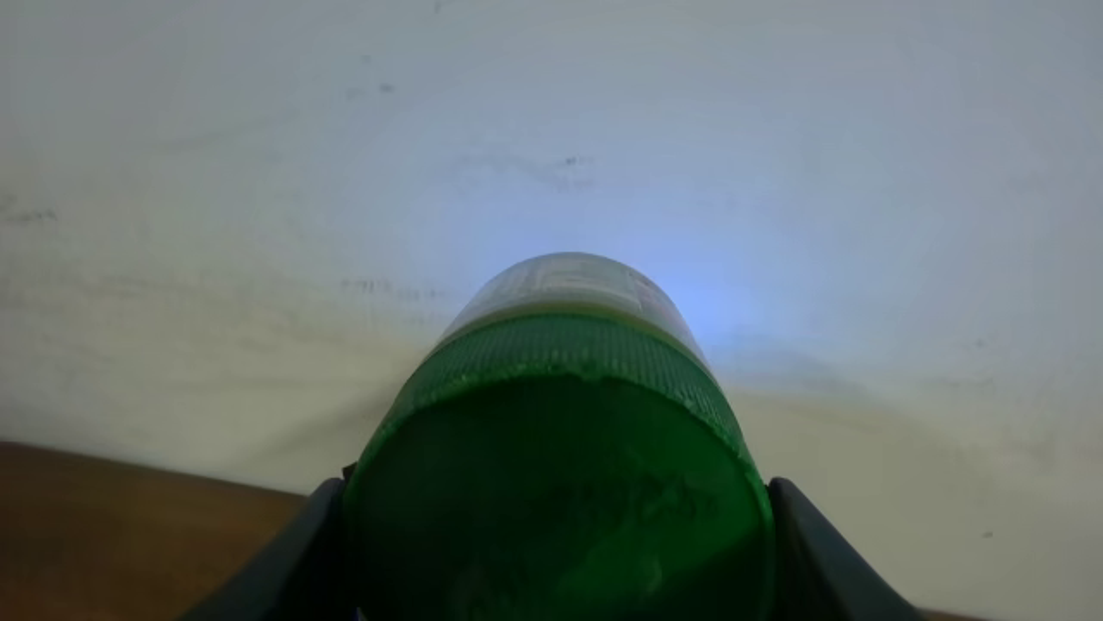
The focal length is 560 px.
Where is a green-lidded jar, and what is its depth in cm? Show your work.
Pixel: (557, 499)
Opposite edges: (371, 438), (739, 435)
Span in the image = √((739 − 371)² + (438 − 435)²) = 368 px
True span ≈ 4.8 cm
Distance = focal length × true span / span in the image = 560 × 4.8 / 368 = 7.3 cm
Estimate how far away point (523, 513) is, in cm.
7.2
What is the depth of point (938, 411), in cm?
20.6
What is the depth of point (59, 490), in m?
0.35
